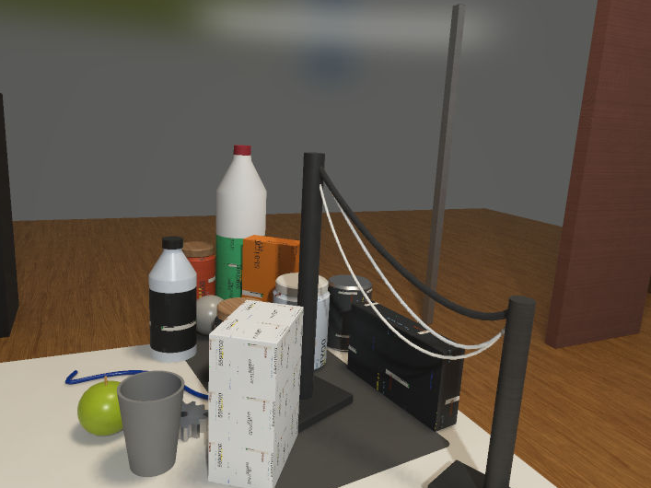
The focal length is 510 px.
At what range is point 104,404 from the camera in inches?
21.97

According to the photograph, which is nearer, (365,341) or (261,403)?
(261,403)

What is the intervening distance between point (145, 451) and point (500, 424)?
34.1cm

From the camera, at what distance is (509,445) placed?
470mm

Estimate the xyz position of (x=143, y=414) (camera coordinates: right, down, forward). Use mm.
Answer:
(-175, 164, 493)

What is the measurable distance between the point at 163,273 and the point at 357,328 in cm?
28.9

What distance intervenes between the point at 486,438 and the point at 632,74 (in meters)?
2.179

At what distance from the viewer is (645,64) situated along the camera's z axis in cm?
223.6

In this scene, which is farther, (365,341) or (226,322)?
(365,341)

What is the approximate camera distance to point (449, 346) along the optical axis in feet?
2.021

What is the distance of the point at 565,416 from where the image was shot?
1842 mm

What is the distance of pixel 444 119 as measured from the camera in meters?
2.413

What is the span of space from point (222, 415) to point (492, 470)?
0.846 ft

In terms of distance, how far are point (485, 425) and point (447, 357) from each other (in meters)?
1.410

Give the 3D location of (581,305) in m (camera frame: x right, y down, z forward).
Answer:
(1.196, 0.285, 2.421)

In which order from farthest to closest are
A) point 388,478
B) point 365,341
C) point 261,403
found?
point 365,341 → point 388,478 → point 261,403

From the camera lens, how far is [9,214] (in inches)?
93.79

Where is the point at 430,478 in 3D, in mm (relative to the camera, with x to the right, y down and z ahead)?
(110, 245, 542)

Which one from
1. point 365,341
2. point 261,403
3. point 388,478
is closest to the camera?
point 261,403

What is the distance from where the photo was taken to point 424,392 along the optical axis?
632mm

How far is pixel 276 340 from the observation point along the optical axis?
0.474 meters

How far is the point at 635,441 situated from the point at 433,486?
5.156 feet
